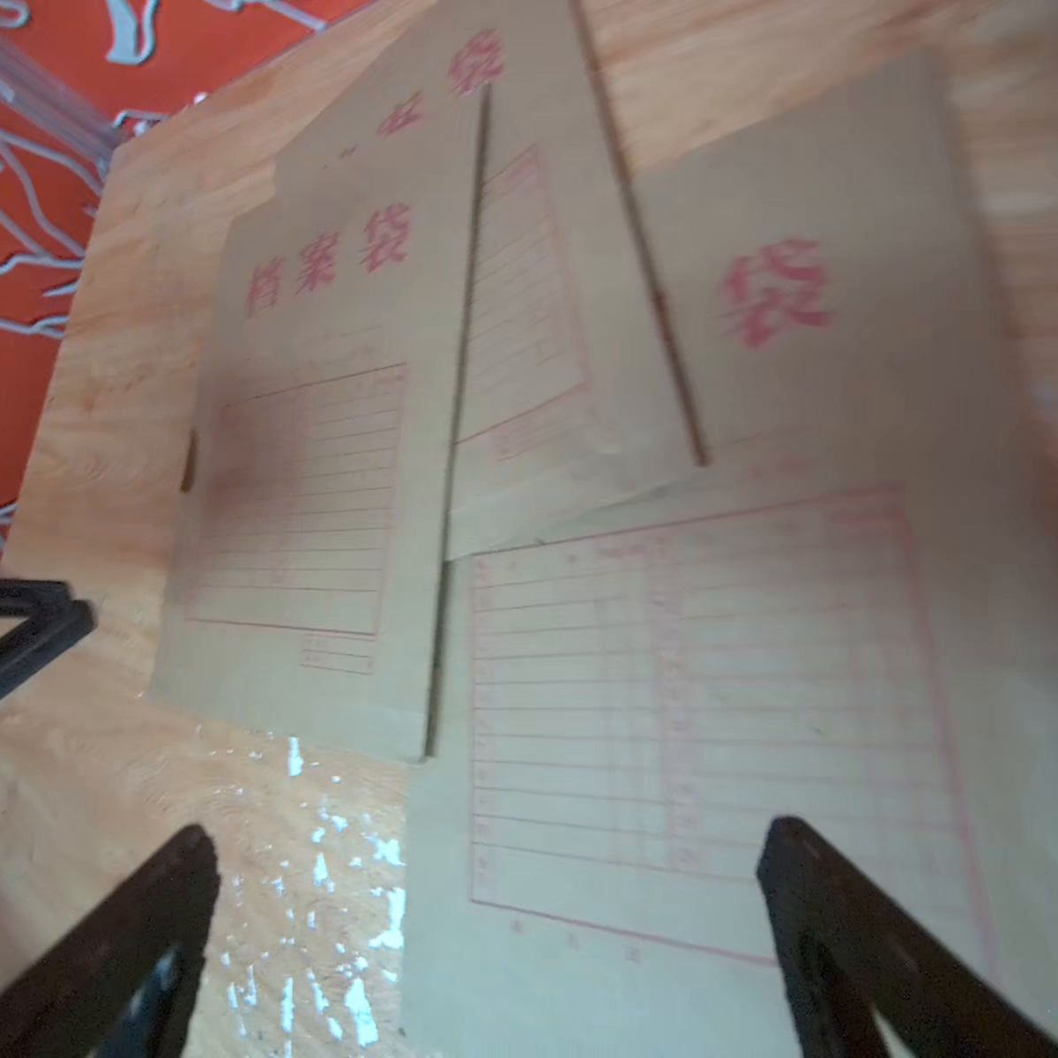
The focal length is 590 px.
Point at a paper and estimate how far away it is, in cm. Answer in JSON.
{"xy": [793, 637], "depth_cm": 19.9}
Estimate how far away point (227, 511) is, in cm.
39.1
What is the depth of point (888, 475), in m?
0.19
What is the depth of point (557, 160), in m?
0.30
